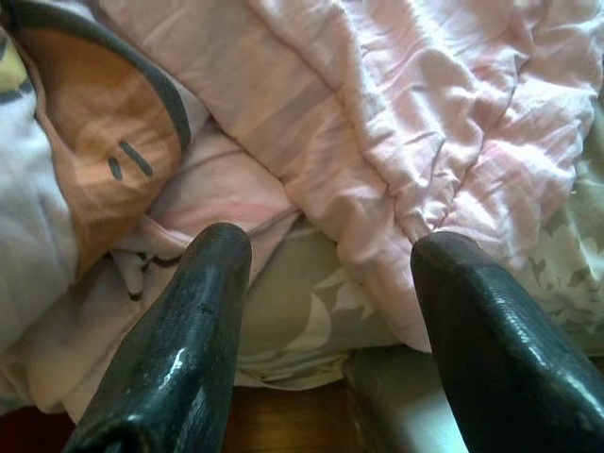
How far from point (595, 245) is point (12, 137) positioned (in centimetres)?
28.6

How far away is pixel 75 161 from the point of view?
0.153m

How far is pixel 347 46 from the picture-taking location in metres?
0.181

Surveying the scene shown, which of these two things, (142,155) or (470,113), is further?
(470,113)

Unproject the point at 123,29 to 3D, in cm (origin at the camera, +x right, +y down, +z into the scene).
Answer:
(-8.2, -9.0, 17.0)

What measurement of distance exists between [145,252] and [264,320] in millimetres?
81

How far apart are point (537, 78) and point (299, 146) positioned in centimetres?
14.3

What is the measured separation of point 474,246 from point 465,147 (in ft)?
0.429

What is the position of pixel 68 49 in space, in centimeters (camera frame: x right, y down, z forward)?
(-9.9, -7.5, 15.8)

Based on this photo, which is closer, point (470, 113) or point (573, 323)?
point (470, 113)

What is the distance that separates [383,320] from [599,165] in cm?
15.3

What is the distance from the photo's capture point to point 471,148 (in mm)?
197

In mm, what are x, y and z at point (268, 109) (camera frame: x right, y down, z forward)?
(-17, -58, 187)

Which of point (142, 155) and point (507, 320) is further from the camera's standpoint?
point (142, 155)

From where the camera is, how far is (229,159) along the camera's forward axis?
0.192m

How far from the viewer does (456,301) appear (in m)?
0.074

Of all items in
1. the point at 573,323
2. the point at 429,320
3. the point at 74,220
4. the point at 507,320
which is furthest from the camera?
the point at 573,323

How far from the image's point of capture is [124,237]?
172mm

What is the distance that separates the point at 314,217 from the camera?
0.196m

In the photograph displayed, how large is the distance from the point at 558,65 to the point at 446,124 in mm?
77

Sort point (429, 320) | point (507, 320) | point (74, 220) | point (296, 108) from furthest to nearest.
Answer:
1. point (296, 108)
2. point (74, 220)
3. point (429, 320)
4. point (507, 320)

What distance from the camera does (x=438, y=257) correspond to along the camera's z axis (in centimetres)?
8.5

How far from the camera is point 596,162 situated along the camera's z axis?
0.701 ft
